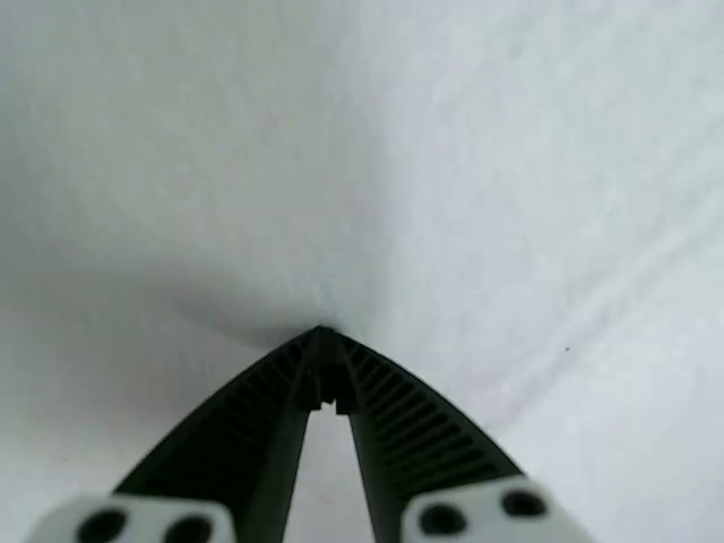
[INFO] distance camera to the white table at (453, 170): 12.8 centimetres
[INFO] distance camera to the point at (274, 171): 12.5 centimetres
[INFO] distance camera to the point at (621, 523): 19.2 centimetres
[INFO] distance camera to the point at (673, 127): 12.9 centimetres
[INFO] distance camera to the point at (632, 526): 19.4 centimetres
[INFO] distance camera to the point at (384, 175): 12.7 centimetres
